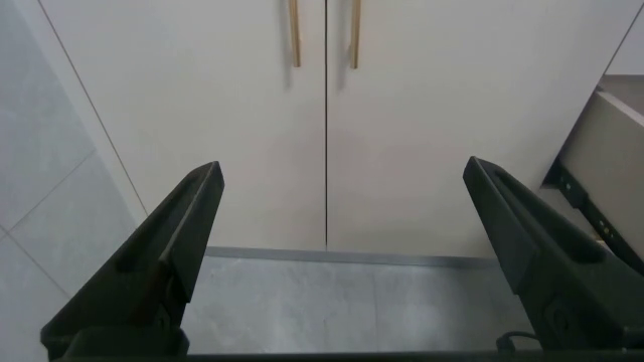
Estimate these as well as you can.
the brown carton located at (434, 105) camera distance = Not visible.
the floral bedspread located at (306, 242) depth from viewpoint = Not in the image.
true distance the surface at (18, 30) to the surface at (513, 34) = 67.4 cm.
